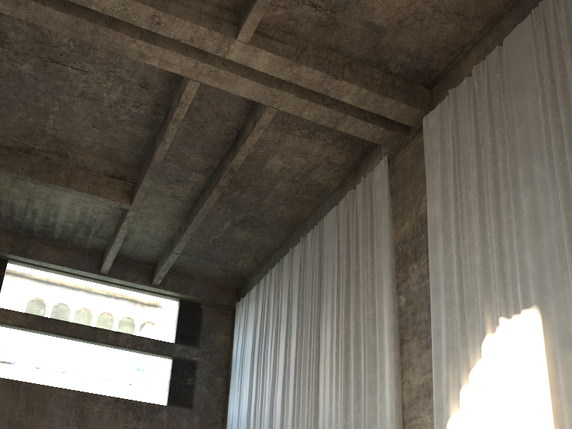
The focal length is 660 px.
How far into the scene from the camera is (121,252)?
1763 cm

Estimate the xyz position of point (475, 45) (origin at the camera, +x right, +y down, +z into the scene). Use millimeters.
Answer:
(3010, -2642, 11171)

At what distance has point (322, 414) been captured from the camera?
11927 mm

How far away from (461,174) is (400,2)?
2.73 meters

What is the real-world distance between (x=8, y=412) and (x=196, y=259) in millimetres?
6121

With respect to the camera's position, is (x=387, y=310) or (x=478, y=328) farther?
(x=387, y=310)

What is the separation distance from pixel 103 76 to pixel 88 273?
22.8 feet

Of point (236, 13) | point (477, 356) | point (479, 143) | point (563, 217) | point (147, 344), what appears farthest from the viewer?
point (147, 344)

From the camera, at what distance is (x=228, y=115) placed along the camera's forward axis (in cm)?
1286

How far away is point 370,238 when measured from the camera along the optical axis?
39.9ft

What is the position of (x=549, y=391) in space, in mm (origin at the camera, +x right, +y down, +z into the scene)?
(2946, 1959, 7244)

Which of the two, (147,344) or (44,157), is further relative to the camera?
(147,344)

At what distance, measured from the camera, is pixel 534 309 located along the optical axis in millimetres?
7873

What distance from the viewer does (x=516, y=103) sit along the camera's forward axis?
9.44 metres

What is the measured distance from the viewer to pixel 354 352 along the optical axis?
37.6 ft

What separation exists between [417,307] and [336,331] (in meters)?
2.37

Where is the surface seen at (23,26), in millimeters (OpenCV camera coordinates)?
(-4293, -3032, 11229)

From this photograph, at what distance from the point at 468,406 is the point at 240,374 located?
9.13 m

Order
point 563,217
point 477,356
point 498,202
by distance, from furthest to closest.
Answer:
1. point 498,202
2. point 477,356
3. point 563,217

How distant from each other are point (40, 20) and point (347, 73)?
15.9 feet

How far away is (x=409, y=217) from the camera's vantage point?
11471mm

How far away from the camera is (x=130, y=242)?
1716 cm
